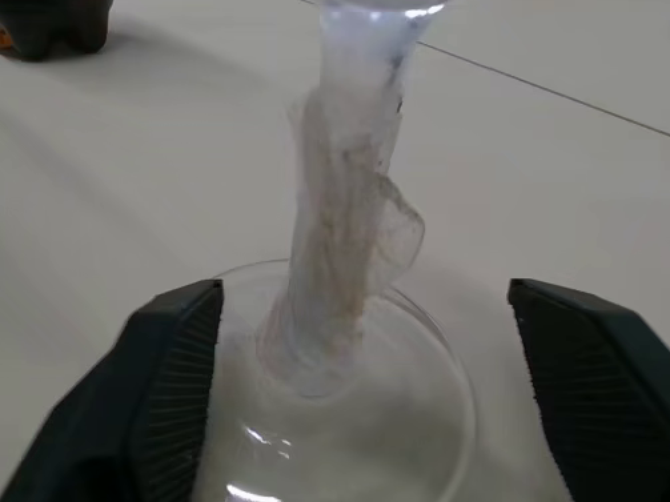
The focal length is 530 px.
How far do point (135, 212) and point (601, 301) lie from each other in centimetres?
12.1

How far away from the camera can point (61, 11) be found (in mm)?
221

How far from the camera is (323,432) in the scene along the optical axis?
0.101 meters

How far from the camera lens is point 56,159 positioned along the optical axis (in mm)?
171

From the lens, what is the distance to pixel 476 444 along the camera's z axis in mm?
99

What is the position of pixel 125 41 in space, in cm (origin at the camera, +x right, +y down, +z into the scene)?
(-10.9, -10.9, 26.7)

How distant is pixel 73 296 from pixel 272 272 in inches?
1.86

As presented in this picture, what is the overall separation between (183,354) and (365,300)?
5.0 cm

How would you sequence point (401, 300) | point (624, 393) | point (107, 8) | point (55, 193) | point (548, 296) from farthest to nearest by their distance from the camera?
1. point (107, 8)
2. point (55, 193)
3. point (401, 300)
4. point (548, 296)
5. point (624, 393)

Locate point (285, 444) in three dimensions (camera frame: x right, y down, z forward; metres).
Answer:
(-0.009, 0.036, 0.098)

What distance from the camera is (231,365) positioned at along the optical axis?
0.352 ft

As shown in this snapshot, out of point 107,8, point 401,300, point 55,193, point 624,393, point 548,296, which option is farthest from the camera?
point 107,8

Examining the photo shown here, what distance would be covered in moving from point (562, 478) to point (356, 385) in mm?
40

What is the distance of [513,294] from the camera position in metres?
0.102

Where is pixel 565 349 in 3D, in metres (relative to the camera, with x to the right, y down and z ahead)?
(0.036, 0.015, 0.083)

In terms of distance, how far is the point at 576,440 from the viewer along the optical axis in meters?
0.079

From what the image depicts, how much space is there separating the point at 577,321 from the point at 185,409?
0.059 m

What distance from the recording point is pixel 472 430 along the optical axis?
0.101 metres

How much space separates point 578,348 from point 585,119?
0.180m

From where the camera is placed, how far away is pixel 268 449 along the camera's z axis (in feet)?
0.320

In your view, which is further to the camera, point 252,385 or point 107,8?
point 107,8

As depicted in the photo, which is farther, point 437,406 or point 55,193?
point 55,193
